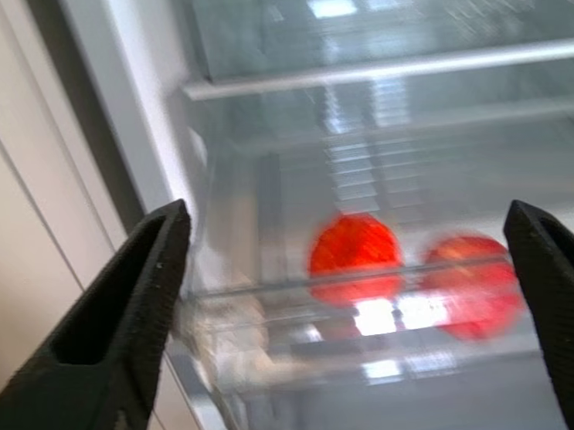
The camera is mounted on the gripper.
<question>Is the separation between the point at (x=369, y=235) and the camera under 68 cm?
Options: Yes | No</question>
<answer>Yes</answer>
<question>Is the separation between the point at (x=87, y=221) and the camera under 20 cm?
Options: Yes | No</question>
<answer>No</answer>
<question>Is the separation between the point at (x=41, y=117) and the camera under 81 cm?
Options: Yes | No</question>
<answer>Yes</answer>
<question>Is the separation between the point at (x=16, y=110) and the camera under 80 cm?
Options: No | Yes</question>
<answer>Yes</answer>
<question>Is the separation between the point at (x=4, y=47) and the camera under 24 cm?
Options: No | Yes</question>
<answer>No</answer>
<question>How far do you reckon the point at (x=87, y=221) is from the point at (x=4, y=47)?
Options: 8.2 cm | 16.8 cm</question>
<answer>16.8 cm</answer>
